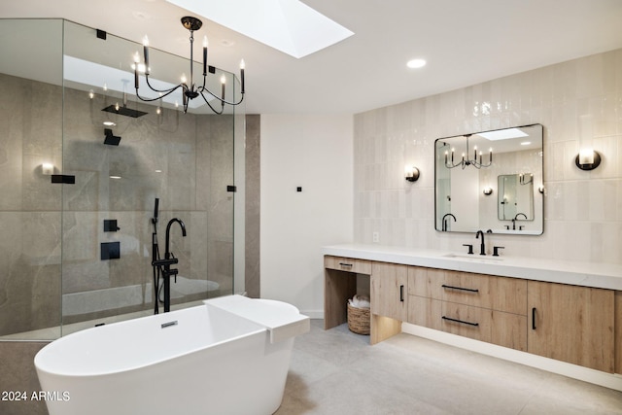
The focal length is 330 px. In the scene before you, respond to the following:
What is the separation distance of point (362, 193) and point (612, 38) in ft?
8.28

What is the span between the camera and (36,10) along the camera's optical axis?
203 centimetres

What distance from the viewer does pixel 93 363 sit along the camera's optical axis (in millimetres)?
2010

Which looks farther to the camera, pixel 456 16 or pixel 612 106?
pixel 612 106

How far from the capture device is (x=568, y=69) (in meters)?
2.66

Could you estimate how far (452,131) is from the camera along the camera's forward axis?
10.9 ft

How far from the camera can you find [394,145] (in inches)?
150

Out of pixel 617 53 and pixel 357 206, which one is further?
pixel 357 206

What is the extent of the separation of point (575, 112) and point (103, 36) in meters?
3.52

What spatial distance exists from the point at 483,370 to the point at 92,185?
131 inches

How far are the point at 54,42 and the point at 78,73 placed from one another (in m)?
0.25

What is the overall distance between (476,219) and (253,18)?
101 inches

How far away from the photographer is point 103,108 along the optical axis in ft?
7.79

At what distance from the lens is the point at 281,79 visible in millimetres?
3061

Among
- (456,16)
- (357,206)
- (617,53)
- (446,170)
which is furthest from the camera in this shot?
(357,206)

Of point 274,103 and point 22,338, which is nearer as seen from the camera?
point 22,338

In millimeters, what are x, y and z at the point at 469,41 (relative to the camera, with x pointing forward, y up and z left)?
(2348, 1166, -1115)

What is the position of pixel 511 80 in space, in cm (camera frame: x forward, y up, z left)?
(294, 112, -176)

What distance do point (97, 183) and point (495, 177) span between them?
3273 mm

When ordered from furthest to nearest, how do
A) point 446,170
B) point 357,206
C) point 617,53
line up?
1. point 357,206
2. point 446,170
3. point 617,53

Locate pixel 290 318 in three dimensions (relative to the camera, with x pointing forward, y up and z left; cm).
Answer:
(223, -74, 14)

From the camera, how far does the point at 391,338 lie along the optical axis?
3.46 meters

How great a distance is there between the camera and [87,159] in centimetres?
234
